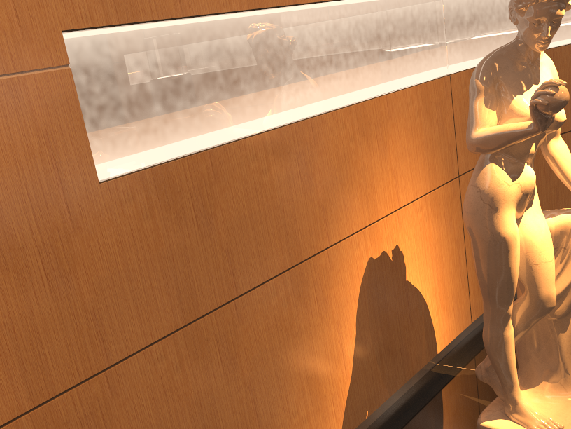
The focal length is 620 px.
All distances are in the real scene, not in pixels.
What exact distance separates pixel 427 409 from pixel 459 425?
0.61 feet

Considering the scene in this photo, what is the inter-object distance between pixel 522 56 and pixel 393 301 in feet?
3.90

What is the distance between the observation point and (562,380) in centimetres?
262

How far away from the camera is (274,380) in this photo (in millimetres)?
2279

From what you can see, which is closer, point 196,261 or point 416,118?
point 196,261

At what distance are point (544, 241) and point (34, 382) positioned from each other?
184cm

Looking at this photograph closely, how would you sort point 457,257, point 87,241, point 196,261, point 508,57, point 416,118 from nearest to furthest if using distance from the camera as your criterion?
point 87,241
point 196,261
point 508,57
point 416,118
point 457,257

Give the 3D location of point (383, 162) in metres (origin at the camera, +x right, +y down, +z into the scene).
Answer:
(0.42, -0.23, 2.67)

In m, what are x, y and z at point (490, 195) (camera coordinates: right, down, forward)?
(0.75, -0.07, 2.24)

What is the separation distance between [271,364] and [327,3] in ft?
4.45

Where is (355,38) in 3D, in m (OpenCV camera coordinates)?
(0.28, -0.70, 2.47)

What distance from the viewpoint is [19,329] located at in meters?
1.58

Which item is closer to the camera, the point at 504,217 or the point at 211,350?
the point at 211,350

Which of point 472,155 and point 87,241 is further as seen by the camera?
point 472,155

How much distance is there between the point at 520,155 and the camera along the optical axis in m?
2.25

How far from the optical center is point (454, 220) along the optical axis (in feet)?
10.4

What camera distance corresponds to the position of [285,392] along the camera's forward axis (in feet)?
7.63

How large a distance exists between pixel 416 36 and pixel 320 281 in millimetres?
1213

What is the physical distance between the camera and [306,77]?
2285 mm

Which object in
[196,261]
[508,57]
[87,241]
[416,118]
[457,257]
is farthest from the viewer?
[457,257]

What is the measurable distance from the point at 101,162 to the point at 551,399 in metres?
2.10

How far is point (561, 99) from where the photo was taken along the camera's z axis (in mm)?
1854

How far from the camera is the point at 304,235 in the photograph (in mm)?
2338
